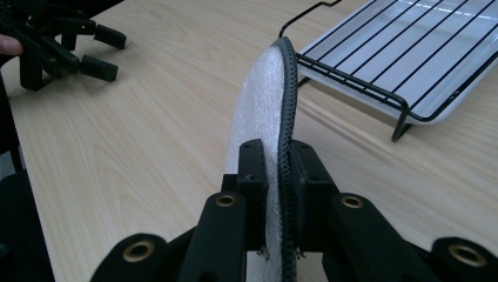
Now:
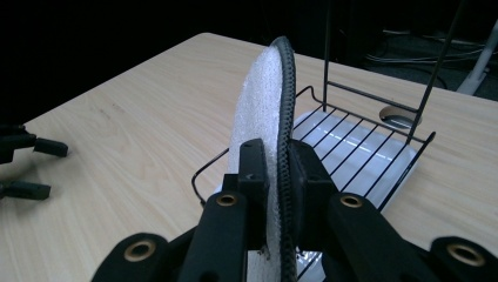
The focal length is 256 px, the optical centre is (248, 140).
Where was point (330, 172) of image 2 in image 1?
[420, 38]
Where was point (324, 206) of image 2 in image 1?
on the gripper
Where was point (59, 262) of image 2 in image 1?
[140, 125]
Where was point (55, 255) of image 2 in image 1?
[135, 121]
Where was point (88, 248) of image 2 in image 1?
[166, 114]
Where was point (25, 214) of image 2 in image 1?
[96, 93]
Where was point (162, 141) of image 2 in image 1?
[223, 30]
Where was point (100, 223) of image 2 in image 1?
[173, 96]
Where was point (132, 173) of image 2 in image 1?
[196, 56]
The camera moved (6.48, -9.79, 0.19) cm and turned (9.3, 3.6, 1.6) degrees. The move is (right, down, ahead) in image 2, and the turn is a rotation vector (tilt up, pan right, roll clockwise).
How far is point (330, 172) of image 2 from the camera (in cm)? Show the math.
Match in image 1: (420, 38)
Lens distortion: small
Corrected for the turn = (420, 38) rotated by (-9.3, -3.6, -1.6) degrees = (388, 82)
Shift in y = 82 - 172 = -90 px
Pixels from centre = 82 - 140 = -58 px
Depth = (focal length * move down - pixels from centre * move ahead) / shift = (256 * (-9.79) - (-58) * 0.19) / (-90) = (-2506.24 - (-11.02)) / (-90) = -2495.22 / (-90) = 27.7 cm
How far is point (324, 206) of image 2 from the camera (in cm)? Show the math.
Match in image 1: it moves with the camera, so can't triangulate
Depth by eye: about 7.3 cm
